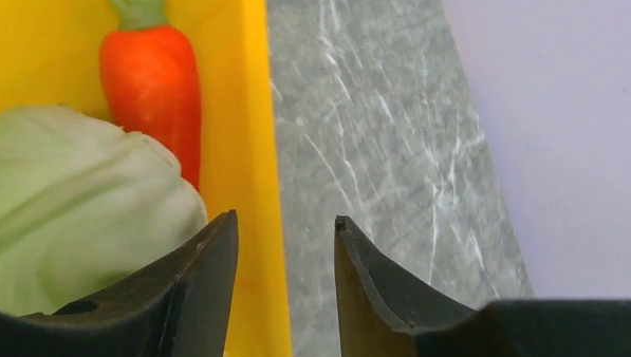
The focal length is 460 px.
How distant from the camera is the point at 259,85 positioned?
0.614 ft

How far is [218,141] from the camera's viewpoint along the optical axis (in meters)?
0.196

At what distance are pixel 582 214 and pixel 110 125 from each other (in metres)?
0.364

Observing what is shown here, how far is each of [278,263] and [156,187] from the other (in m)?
0.069

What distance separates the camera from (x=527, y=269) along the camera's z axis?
41.6 centimetres

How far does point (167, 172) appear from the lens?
132 millimetres

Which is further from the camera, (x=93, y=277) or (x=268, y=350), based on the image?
(x=268, y=350)

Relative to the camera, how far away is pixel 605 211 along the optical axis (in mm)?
356

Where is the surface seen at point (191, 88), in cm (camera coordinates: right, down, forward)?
(-5.5, -4.0, 19.9)

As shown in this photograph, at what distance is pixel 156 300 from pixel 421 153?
0.289 metres

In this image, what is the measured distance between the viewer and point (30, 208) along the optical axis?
0.108m

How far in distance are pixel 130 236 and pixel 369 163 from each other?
8.25 inches

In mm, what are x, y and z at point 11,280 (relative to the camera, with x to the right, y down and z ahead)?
(-69, 23, 102)

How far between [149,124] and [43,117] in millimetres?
65

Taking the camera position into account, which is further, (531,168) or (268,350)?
(531,168)

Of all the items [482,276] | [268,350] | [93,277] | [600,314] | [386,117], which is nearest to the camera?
[600,314]

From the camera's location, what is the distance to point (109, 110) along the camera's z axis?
19.4 cm

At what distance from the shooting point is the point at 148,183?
4.96 inches

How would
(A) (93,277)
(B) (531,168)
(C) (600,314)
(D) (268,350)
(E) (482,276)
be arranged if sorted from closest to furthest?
1. (C) (600,314)
2. (A) (93,277)
3. (D) (268,350)
4. (E) (482,276)
5. (B) (531,168)

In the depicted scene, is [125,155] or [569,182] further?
[569,182]

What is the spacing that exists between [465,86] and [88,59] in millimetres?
302

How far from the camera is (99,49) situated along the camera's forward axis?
7.62 inches

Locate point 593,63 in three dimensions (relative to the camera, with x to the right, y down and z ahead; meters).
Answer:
(0.201, -0.083, 0.333)
